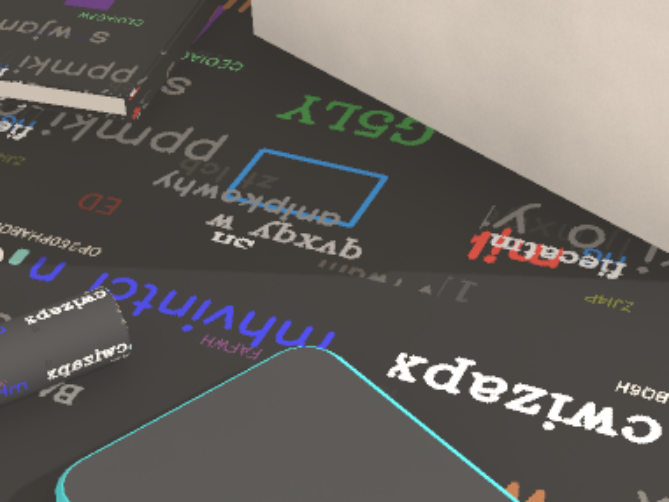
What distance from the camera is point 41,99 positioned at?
523 mm

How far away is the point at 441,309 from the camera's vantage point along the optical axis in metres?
0.443

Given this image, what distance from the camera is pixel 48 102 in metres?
0.523

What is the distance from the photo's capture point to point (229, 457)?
0.393 metres

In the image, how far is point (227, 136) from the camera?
1.665ft

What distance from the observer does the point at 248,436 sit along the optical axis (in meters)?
0.398

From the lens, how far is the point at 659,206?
451mm

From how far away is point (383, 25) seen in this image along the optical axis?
50.1 centimetres
